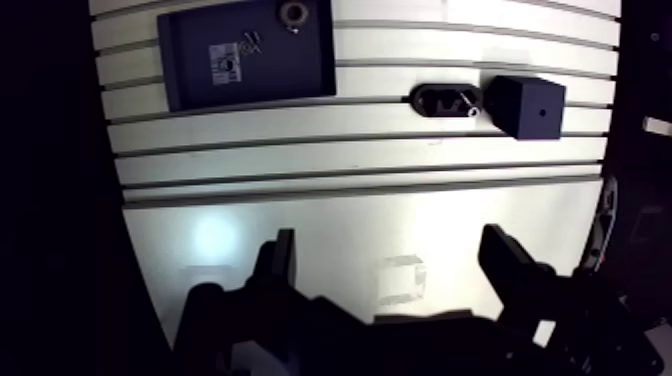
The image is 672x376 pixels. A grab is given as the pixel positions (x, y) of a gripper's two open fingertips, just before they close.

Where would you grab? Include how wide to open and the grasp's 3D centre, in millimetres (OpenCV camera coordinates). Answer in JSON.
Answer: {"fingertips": [[444, 74], [449, 128]], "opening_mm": 76, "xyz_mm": [168, -120, 484]}

